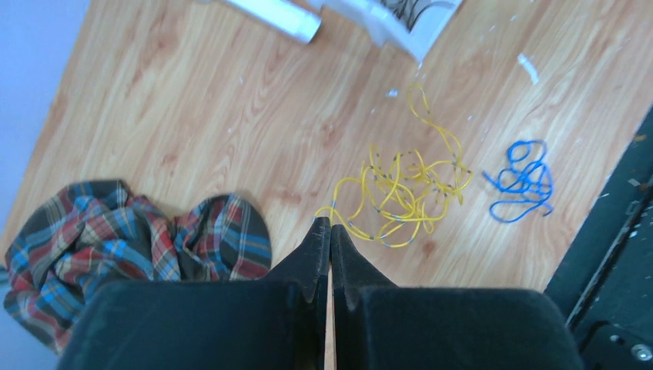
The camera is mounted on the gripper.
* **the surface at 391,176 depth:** 36.7 cm
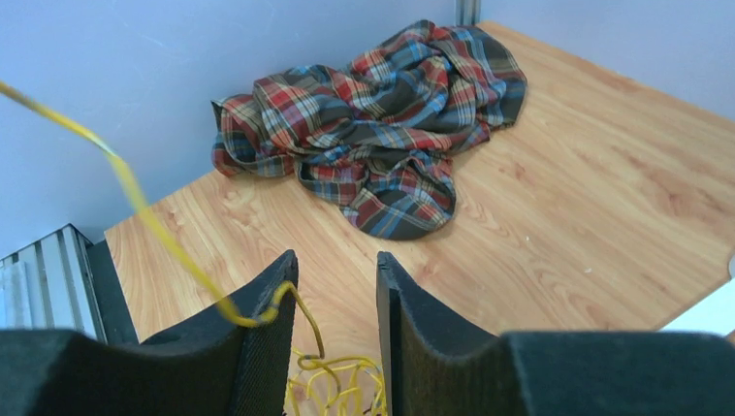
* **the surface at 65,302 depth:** 47.9 cm
